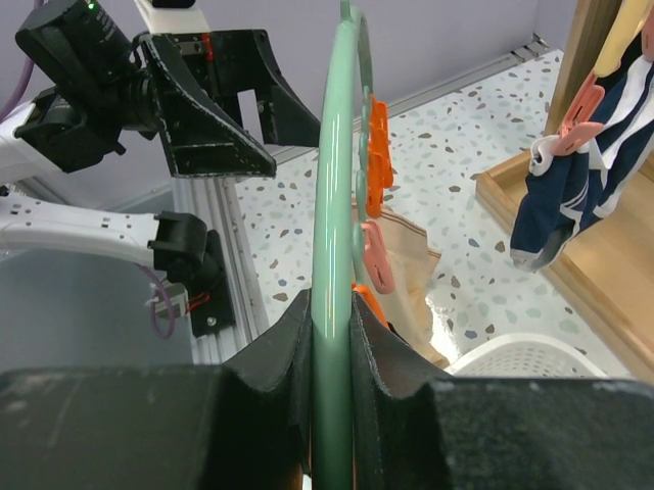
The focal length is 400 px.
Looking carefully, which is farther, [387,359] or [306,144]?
[306,144]

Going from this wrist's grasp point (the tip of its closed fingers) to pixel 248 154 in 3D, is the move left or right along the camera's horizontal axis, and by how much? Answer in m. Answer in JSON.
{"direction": "left", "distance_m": 0.061}

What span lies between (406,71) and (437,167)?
0.261 meters

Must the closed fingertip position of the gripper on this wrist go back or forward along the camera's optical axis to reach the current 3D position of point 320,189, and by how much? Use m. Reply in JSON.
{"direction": "back", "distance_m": 0.023}

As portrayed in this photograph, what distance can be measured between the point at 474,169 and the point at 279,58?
400mm

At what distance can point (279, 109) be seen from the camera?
0.360 m

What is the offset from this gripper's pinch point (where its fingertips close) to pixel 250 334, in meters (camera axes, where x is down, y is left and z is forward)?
(0.109, 0.128, 0.466)

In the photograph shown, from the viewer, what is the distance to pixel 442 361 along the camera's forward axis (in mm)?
524

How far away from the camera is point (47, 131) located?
1.196ft

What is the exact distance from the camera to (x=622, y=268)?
53.1 centimetres

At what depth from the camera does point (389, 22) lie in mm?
738

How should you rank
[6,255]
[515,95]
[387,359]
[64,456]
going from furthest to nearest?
[6,255] → [515,95] → [387,359] → [64,456]

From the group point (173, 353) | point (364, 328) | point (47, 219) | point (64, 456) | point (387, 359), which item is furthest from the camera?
point (173, 353)

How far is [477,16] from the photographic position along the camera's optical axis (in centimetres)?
78.3

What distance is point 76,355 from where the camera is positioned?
0.667m

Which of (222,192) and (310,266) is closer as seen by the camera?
(310,266)

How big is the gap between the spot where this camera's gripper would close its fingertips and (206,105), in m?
0.199

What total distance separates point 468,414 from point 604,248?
634 millimetres

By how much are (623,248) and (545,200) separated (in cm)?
32.7

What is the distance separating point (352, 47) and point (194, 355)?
55.9 centimetres

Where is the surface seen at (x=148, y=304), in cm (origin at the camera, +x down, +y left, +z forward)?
(9.1, 31.8, 68.1)

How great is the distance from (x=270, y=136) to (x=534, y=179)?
9.15 inches

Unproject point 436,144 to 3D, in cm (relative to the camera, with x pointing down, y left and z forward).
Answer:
(-19.5, -18.5, 73.1)

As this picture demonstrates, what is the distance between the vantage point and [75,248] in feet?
1.753

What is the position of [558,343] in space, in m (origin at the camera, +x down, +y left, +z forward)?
(0.099, -0.239, 0.426)

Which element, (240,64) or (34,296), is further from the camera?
(34,296)

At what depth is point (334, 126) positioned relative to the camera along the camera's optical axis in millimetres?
135
